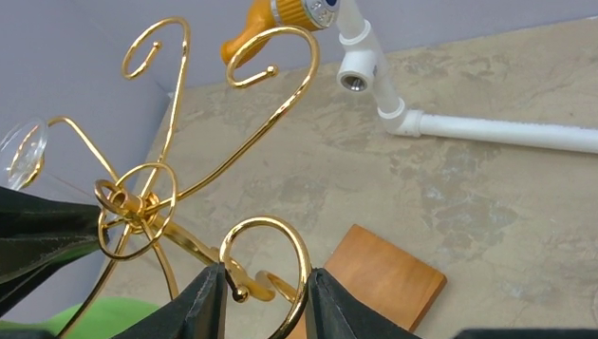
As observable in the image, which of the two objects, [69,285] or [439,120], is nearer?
[439,120]

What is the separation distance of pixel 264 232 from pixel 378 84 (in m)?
0.25

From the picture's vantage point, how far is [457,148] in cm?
50.9

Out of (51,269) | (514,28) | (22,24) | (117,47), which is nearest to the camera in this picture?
(51,269)

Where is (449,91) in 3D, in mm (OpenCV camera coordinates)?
(195, -101, 556)

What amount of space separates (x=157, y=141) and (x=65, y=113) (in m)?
0.18

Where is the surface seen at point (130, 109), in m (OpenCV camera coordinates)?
(-0.323, -0.114, 0.775)

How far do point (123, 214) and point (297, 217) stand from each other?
14.14 inches

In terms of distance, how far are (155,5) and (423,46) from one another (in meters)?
0.42

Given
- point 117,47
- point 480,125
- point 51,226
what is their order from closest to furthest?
point 51,226
point 480,125
point 117,47

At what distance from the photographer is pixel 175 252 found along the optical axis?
2.035 feet

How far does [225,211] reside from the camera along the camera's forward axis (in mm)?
618

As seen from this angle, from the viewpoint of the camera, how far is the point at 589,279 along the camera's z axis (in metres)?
0.39

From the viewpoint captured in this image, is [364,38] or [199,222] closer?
[364,38]

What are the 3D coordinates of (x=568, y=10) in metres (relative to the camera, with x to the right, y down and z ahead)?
(0.323, -0.190, 0.526)

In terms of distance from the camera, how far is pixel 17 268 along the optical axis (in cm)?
15.4

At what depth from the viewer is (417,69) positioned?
0.60m

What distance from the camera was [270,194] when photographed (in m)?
0.60

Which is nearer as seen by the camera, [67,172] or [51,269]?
[51,269]

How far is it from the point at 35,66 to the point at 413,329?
0.65 m

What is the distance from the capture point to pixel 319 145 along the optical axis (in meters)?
0.60

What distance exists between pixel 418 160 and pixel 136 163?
0.53 meters

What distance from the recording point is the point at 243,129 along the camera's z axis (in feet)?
2.27
